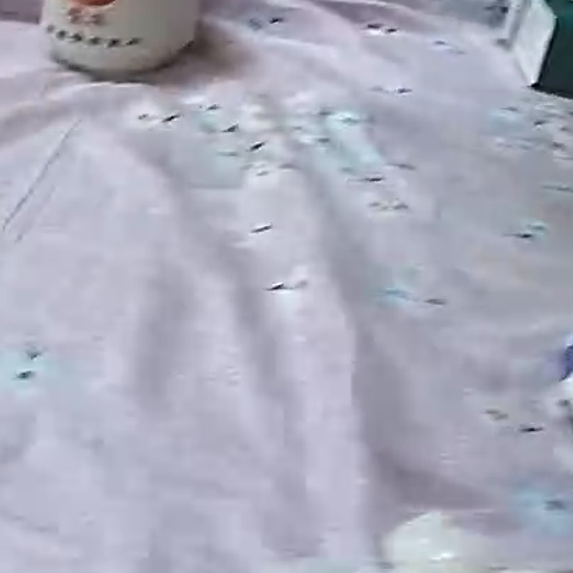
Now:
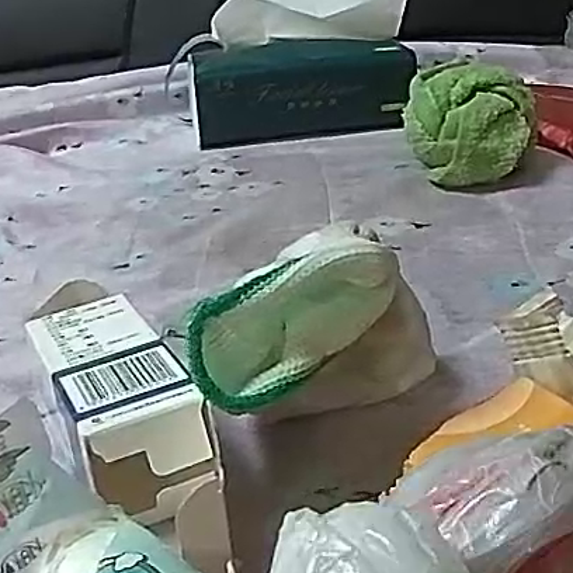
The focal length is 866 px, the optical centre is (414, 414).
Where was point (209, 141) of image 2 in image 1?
[543, 83]
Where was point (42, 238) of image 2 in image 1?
[415, 158]
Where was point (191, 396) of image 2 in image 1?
out of view
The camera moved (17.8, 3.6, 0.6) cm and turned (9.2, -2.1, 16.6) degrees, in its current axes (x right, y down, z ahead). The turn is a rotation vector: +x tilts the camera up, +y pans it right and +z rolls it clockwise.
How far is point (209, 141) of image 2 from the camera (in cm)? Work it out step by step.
Same point in image 1: (543, 83)
Lens distortion: too large to triangulate
Depth by eye ≈ 51.5 cm
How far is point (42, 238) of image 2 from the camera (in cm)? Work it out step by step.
Same point in image 1: (415, 158)
Lens distortion: too large to triangulate
Depth by eye ≈ 40.1 cm
